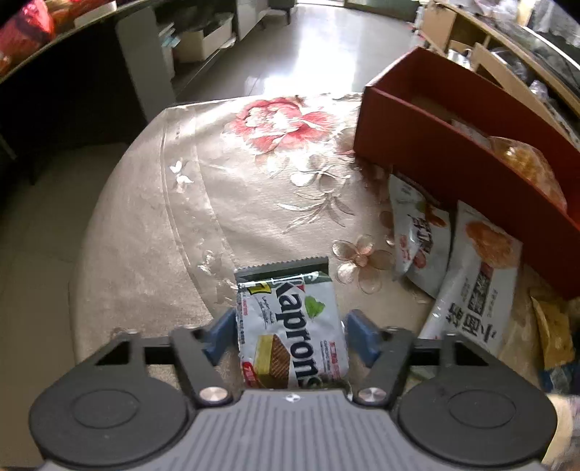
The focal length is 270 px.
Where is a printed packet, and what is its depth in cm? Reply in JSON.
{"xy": [290, 336], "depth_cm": 13.7}
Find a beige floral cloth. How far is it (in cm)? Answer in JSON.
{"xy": [220, 187], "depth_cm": 20.0}
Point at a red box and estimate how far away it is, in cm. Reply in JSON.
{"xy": [399, 134], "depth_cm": 17.7}
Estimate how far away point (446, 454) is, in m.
0.035
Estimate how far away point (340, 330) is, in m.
0.138
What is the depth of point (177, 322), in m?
0.155
